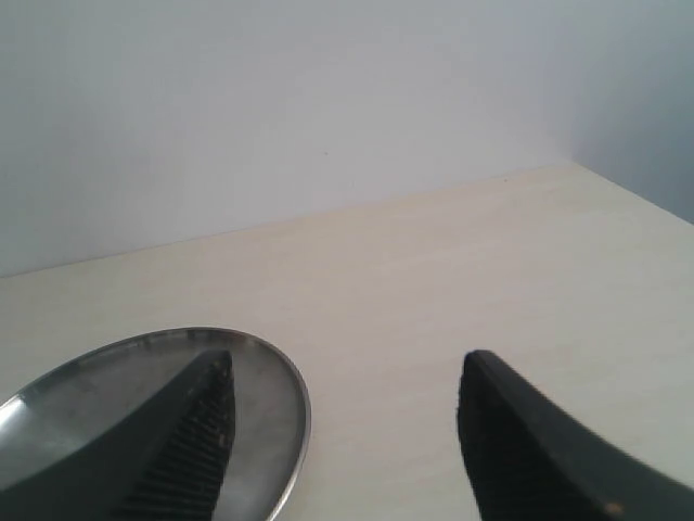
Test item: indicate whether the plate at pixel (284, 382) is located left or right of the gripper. Aligning the TCP with the plate at pixel (284, 382) requires a shift to the left.
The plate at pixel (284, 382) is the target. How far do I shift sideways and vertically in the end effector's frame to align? The sideways and vertical offset from the gripper's axis to the plate at pixel (284, 382) is 1.8 inches to the left and 6.9 inches down.
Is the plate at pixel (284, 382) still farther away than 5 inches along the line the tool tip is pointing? yes
